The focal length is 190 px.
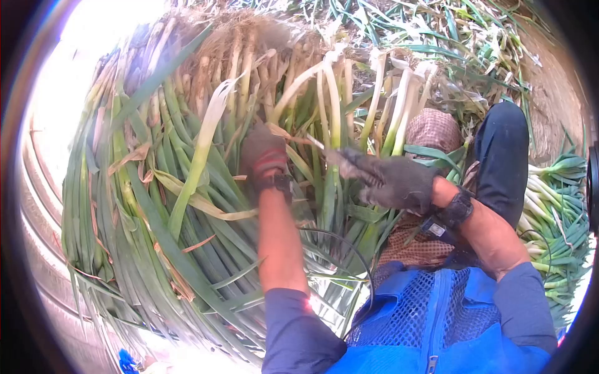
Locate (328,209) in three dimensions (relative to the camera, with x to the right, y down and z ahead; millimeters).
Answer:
(40, 48, 466)

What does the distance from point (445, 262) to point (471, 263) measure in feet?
0.180

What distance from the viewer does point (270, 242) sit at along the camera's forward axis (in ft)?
0.973

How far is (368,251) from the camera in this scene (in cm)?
43.1

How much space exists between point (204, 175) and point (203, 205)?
2.04 inches

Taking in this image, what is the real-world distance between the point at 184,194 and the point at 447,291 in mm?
399

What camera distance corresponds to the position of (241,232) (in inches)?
14.37

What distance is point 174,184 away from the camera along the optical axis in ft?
0.833

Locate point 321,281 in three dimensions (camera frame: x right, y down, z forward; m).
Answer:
(0.026, 0.282, 0.542)

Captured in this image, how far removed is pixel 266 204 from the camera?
0.330 metres

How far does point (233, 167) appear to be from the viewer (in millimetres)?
407

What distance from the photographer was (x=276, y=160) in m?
0.354

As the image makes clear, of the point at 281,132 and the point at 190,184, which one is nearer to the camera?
the point at 190,184

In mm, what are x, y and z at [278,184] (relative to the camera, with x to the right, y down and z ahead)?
(-61, -10, 346)

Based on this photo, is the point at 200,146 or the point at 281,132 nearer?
the point at 200,146

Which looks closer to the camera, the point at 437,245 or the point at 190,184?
the point at 190,184

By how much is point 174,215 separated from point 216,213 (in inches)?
2.98

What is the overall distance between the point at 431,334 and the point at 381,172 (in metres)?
0.244

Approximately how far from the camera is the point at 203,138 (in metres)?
0.246

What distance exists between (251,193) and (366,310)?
0.359 m

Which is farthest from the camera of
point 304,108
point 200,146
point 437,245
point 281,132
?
point 304,108

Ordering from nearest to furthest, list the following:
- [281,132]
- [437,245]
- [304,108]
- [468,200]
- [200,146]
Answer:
[468,200] → [200,146] → [437,245] → [281,132] → [304,108]

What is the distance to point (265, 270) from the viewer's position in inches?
10.86
